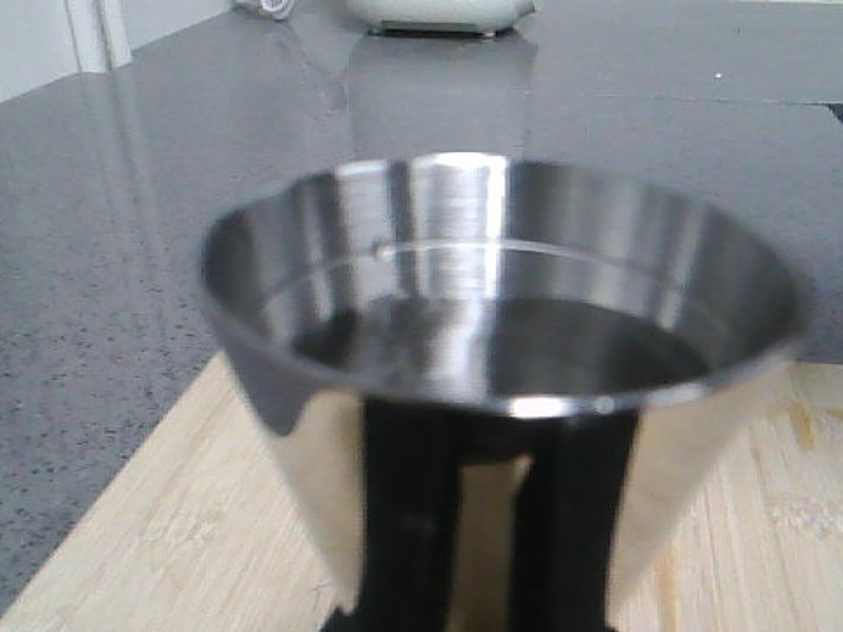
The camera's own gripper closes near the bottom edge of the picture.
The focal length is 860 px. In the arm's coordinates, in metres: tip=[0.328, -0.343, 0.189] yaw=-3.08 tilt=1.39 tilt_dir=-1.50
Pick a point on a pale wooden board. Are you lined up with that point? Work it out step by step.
Pale wooden board: at (831, 608)
Spot straight below the gripper: (465, 630)
Offset right in the picture: about 0.082 m
Offset up in the picture: about 0.061 m
Picture right, in the arm's axes = (cos(yaw), sin(yaw)) = (cos(-3.08), sin(-3.08)) = (-0.998, -0.062)
Picture up, in the arm's axes = (-sin(yaw), cos(yaw)) = (0.062, -0.998)
Move = offset right * picture right + offset up * picture up = 0.082 * (-0.998, -0.062) + 0.061 * (0.062, -0.998) = (-0.078, -0.066) m
New position = tip + move = (0.328, -0.343) + (-0.078, -0.066) = (0.250, -0.409) m
Distance to move = sqrt((-0.078)^2 + (-0.066)^2) = 0.102 m
Lined up (within 0.02 m)? 0.102 >= 0.02, so no
